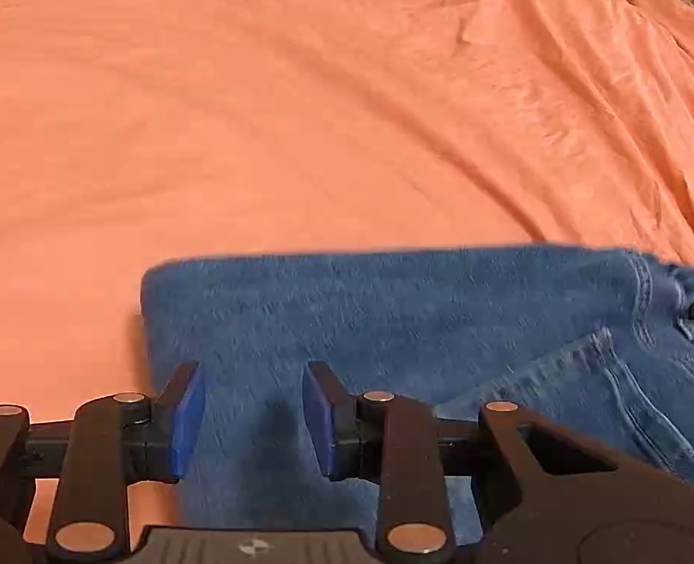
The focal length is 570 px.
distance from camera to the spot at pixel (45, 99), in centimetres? The spot at pixel (45, 99) sits about 35.6 cm away.
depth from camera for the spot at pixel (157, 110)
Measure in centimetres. Looks like 37.9 cm.
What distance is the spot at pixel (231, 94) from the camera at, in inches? Roughly 16.3 in from the viewpoint.
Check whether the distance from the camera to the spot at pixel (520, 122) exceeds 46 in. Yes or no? No
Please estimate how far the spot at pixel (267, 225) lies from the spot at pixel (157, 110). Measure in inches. Approximately 5.5 in.
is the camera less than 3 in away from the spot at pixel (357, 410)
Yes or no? No
